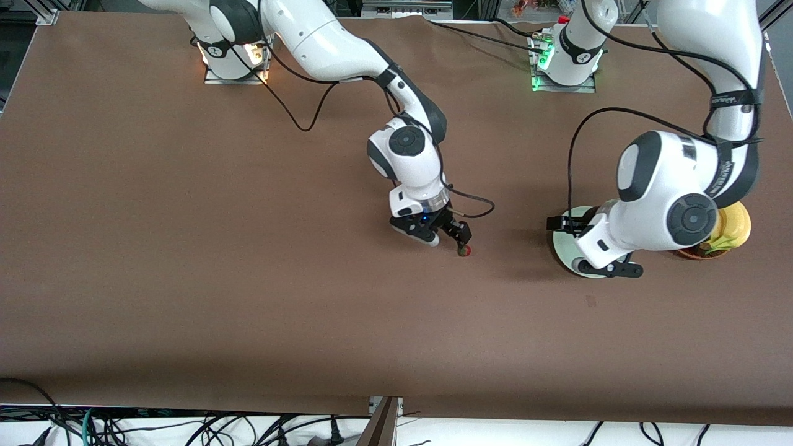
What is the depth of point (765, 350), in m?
1.005
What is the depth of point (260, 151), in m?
1.182
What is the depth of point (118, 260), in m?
1.076
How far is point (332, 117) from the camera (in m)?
1.216
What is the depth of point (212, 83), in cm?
125.8
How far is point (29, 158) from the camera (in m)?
1.178
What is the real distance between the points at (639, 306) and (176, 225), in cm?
124.4
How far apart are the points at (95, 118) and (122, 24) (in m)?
0.357
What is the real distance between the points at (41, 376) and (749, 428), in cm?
170.0
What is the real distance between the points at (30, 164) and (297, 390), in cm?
102.2
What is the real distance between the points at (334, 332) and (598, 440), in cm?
67.2
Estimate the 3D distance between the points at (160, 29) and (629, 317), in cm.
164.6
